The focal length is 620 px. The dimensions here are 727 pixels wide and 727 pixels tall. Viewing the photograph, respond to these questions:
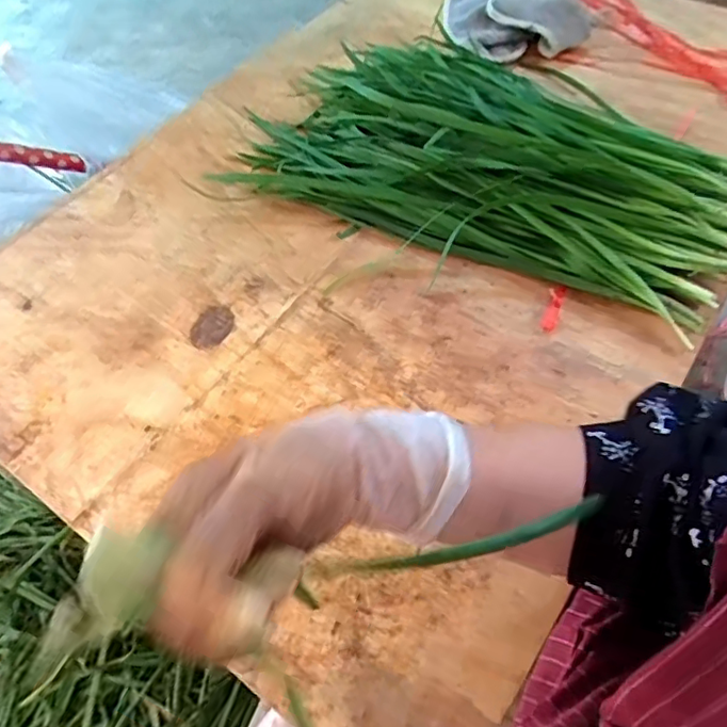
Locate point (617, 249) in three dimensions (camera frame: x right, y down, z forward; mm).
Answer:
(214, -96, 509)

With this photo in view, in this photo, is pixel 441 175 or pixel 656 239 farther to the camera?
pixel 441 175

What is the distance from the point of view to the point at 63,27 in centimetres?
181.2

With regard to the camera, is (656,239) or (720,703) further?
(656,239)

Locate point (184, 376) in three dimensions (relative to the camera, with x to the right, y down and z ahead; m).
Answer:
(-0.147, 0.011, 0.516)

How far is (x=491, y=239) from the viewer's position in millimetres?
547

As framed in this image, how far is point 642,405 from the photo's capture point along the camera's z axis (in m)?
0.332

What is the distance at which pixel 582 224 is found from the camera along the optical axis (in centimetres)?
51.7

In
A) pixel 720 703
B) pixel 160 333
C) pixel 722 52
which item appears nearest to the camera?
pixel 720 703

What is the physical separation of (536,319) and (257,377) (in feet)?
0.785

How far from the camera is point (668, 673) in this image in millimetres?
266

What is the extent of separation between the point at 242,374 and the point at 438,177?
0.829ft

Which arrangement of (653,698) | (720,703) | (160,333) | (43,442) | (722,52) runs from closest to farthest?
(720,703) → (653,698) → (43,442) → (160,333) → (722,52)

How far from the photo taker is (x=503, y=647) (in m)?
0.384

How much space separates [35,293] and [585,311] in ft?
1.647

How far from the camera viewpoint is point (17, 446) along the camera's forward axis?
494 millimetres

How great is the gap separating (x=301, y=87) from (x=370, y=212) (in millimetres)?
239

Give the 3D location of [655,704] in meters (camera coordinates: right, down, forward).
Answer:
(0.128, 0.150, 0.269)

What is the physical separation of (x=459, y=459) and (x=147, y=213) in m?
0.477

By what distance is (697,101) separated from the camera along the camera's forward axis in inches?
26.80

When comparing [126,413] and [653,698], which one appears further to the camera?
[126,413]

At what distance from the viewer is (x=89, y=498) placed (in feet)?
1.530

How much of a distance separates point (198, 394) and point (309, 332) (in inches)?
4.14
